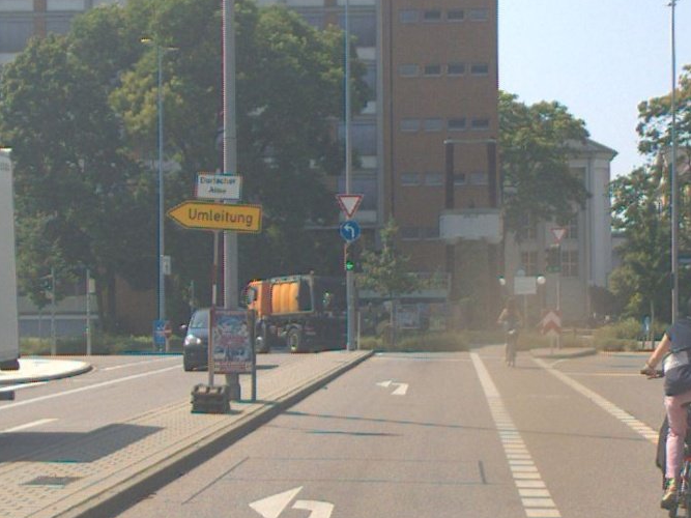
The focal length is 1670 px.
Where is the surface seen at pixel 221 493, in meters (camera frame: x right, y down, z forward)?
(-1.01, 1.82, 13.55)

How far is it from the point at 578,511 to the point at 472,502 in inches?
34.7

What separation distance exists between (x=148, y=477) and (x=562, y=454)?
215 inches

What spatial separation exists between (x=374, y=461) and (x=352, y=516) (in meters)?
4.04

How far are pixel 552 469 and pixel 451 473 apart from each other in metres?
1.01

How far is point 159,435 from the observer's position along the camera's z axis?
17.5m

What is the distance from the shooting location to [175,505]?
41.8 feet

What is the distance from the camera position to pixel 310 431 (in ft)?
66.6

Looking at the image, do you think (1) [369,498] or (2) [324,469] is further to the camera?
(2) [324,469]

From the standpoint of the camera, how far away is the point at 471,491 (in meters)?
13.9

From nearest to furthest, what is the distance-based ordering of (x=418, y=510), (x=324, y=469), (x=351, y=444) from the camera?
(x=418, y=510)
(x=324, y=469)
(x=351, y=444)

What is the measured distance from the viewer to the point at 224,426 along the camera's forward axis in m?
19.2

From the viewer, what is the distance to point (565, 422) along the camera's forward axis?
22733 millimetres

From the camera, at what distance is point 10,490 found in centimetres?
1249

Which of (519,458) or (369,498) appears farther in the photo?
(519,458)

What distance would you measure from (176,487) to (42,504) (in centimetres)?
237

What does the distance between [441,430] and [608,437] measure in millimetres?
2077

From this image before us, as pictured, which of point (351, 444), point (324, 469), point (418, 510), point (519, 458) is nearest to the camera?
point (418, 510)

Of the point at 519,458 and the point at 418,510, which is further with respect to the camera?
the point at 519,458

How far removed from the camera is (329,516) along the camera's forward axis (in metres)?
12.2

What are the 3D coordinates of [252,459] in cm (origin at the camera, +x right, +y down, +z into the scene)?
(-93, 191, 1663)

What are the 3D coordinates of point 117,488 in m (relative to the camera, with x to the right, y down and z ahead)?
(-1.75, 1.68, 12.79)

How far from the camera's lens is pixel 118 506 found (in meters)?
12.2
